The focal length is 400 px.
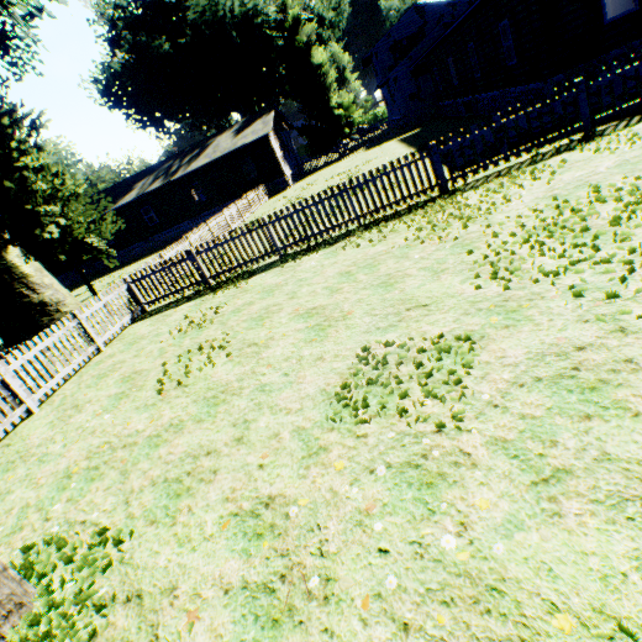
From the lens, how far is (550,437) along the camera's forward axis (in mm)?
3002

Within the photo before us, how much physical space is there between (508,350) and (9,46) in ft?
112

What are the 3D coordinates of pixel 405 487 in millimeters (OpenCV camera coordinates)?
(659, 1287, 3162)

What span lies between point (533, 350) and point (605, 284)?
1.28 m

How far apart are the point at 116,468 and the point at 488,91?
2247 cm

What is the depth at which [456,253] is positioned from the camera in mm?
6626

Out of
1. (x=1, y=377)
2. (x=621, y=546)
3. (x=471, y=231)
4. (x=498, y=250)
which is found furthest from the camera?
(x=1, y=377)

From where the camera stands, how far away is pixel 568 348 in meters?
3.69

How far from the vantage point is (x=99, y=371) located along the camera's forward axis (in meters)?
9.33

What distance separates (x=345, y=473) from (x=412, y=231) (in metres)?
6.36

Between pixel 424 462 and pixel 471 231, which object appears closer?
pixel 424 462

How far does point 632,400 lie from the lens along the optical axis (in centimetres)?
298

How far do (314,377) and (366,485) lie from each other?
1953 millimetres

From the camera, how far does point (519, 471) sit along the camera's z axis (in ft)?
9.46

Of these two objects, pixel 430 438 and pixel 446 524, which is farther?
pixel 430 438

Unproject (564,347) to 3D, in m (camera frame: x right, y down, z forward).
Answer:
(2.28, 0.24, 3.73)

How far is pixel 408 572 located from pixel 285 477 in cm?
148

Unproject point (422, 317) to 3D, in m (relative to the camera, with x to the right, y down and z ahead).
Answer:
(1.35, -0.05, 5.26)

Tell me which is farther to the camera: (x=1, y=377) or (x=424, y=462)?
(x=1, y=377)

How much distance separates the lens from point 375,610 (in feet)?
8.23

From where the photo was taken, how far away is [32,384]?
874 cm

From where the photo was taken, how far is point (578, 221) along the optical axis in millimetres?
5656

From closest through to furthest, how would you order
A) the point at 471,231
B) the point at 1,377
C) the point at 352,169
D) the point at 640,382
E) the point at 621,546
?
the point at 621,546, the point at 640,382, the point at 471,231, the point at 1,377, the point at 352,169
